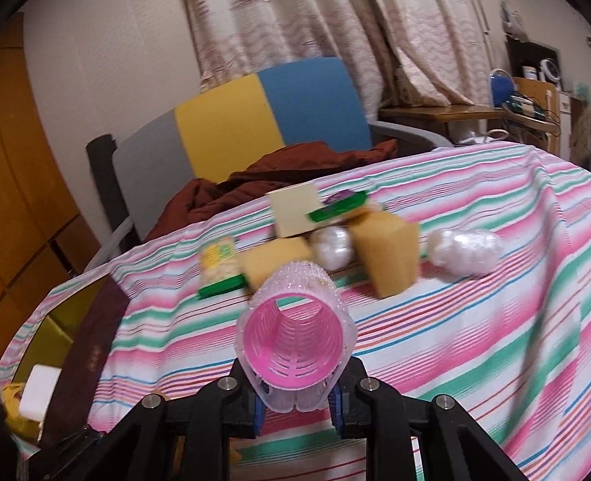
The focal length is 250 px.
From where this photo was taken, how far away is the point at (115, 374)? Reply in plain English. I'd say 18.9 cm.
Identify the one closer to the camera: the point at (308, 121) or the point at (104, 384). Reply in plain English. The point at (104, 384) is the nearer one.
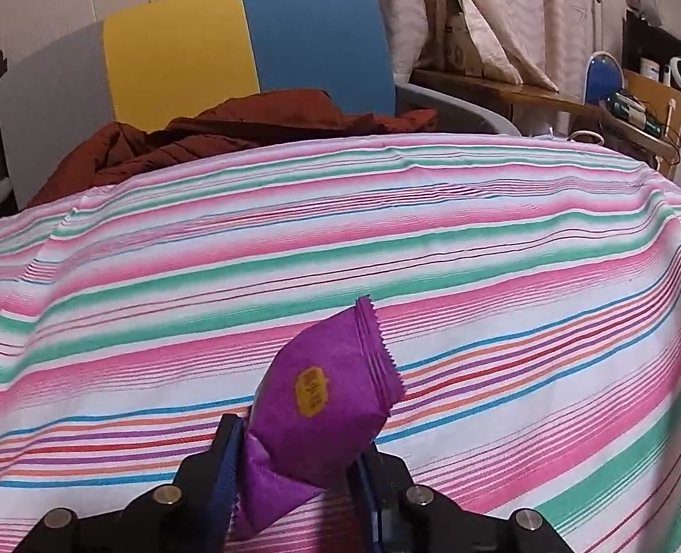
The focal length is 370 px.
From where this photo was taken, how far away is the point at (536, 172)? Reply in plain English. I'd say 36.2 cm.
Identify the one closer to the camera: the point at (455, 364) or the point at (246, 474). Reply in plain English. The point at (246, 474) is the nearer one.
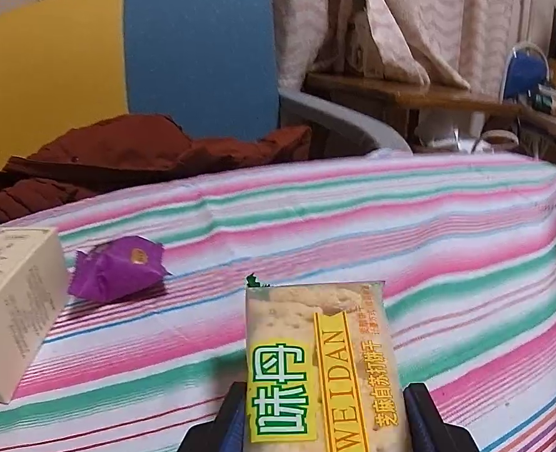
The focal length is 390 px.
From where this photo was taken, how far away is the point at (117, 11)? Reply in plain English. I'd say 75.5 cm.
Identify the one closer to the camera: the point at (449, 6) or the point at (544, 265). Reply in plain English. The point at (544, 265) is the nearer one.
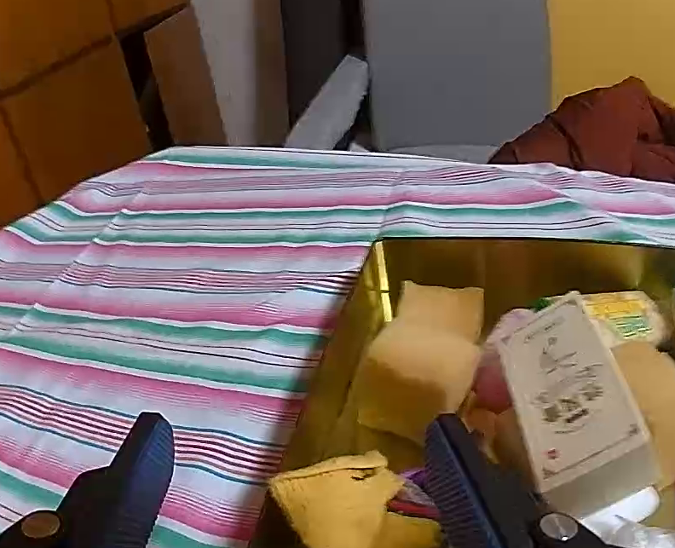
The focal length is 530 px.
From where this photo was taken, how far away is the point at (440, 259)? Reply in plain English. I'd say 38.0 cm.
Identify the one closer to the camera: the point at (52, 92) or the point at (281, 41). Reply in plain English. The point at (52, 92) is the nearer one.
